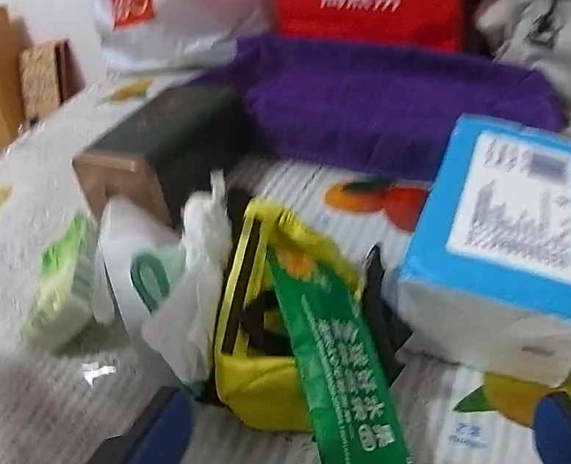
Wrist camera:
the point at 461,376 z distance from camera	8 in
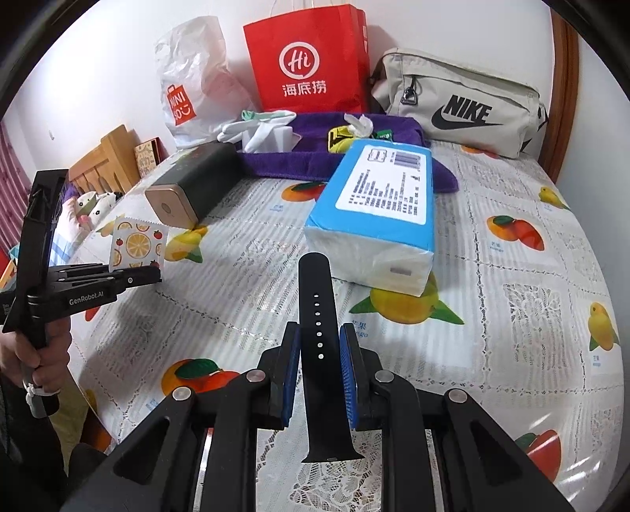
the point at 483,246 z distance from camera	8 in
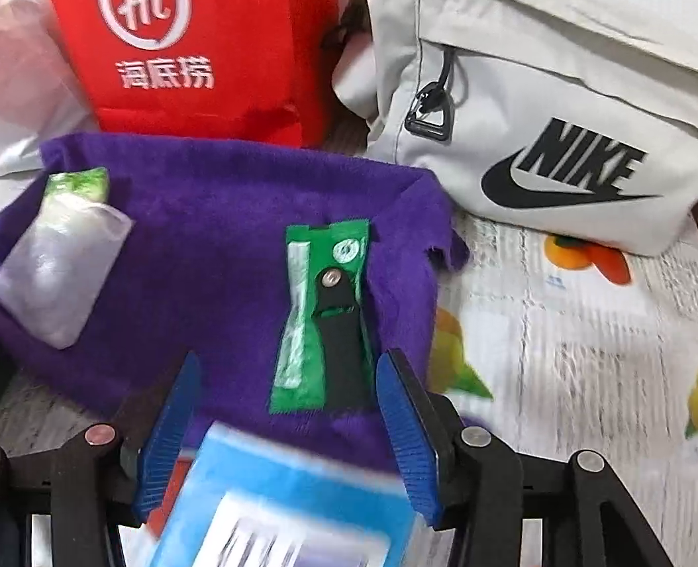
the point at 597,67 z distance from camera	8 in
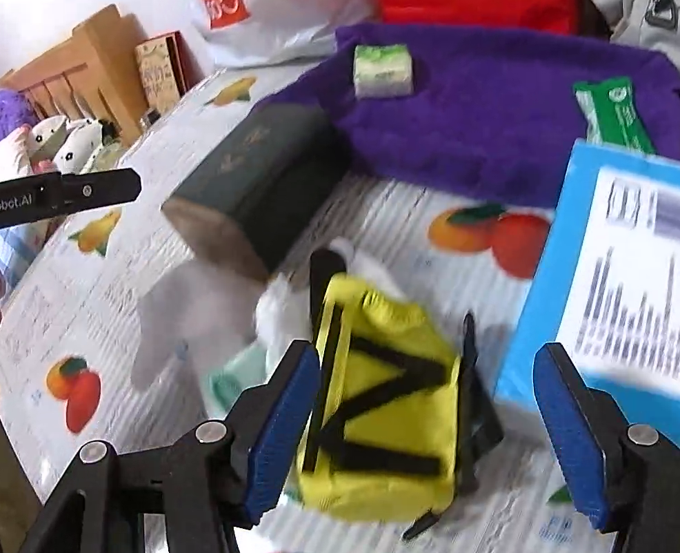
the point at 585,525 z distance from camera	6 in
